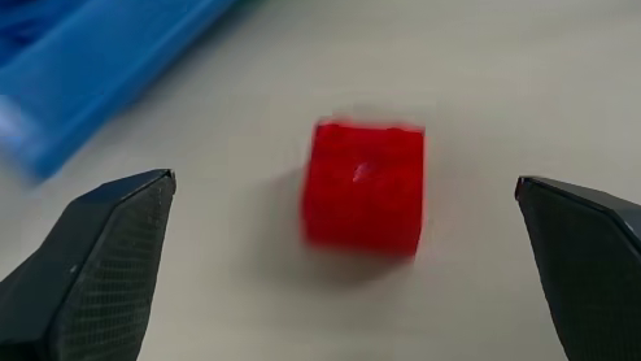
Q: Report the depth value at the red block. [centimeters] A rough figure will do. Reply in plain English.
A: The camera is 14 cm from the red block.
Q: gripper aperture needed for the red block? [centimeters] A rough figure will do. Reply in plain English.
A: Around 3 cm across.
